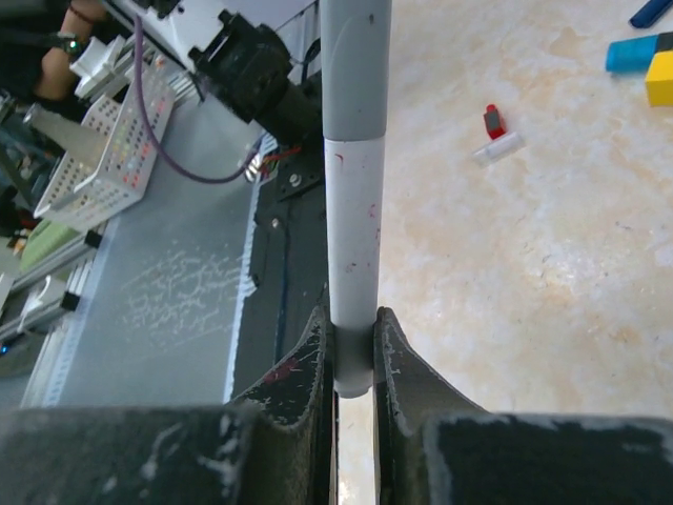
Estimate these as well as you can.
Quick one: depth of pixel x=410, y=175?
A. 421 mm B. 825 mm C. 1620 mm D. 3178 mm
A.
what depth is pixel x=75, y=297 at
A. 748 mm B. 1591 mm C. 3383 mm
A.
Is pixel x=584, y=112 less than 190 mm from the camera?
A. Yes B. No
B.
dist pixel x=584, y=112 to pixel x=180, y=258?
A. 492 mm B. 306 mm
A.
Can you measure pixel x=21, y=239 to pixel x=8, y=347?
A. 6958 mm B. 2596 mm C. 4250 mm
B.
